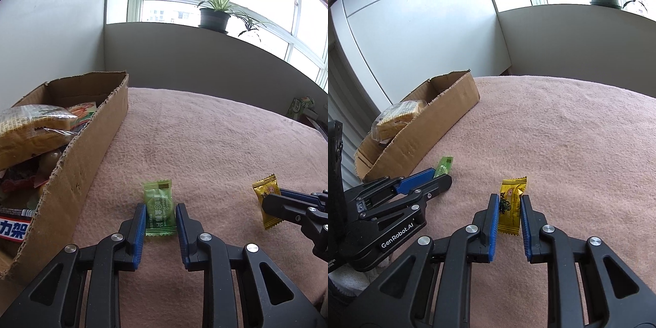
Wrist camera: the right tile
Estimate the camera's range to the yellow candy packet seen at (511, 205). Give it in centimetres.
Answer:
11.8 centimetres
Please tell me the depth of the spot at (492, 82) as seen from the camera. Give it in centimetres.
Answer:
31.7 centimetres
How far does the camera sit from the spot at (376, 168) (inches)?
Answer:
6.5 inches
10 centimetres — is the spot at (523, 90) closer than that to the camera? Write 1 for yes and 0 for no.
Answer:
0
